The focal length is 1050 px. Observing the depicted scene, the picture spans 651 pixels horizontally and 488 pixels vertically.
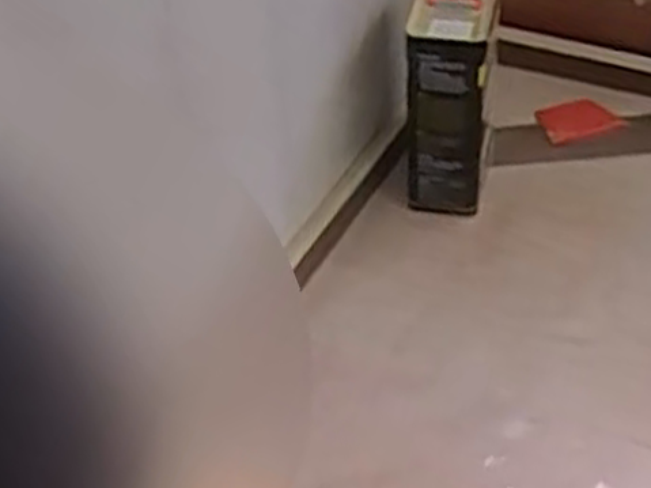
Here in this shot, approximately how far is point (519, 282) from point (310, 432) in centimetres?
31.6

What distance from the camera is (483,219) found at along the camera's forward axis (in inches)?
47.78

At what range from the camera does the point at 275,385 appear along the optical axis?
1007mm

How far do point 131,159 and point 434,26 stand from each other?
389mm

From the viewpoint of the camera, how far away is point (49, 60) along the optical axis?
78.5cm

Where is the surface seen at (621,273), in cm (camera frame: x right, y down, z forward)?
(32.5, 3.3, 112.8)

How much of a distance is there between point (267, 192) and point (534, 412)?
0.34 meters

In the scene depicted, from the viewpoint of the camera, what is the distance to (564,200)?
1.23 meters

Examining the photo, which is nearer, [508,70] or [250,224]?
[250,224]

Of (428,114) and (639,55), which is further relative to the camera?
(639,55)

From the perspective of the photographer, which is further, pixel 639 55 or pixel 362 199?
pixel 639 55

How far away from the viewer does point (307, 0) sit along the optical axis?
1015mm

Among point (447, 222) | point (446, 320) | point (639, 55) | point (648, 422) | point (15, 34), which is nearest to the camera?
point (15, 34)

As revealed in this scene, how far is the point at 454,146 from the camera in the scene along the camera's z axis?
118.4 centimetres

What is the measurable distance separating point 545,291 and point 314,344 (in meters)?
0.27

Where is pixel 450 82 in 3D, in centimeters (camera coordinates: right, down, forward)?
(13.6, -17.6, 113.4)

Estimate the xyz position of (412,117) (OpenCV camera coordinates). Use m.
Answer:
(0.096, -0.140, 1.155)

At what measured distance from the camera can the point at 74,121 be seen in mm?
820

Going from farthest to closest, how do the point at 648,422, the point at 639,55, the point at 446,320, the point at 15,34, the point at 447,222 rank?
1. the point at 639,55
2. the point at 447,222
3. the point at 446,320
4. the point at 648,422
5. the point at 15,34

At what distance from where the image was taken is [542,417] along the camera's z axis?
3.290ft

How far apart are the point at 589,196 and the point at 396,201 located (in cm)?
23.8

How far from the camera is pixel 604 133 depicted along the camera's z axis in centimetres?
134.7

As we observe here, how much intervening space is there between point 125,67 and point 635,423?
571 mm
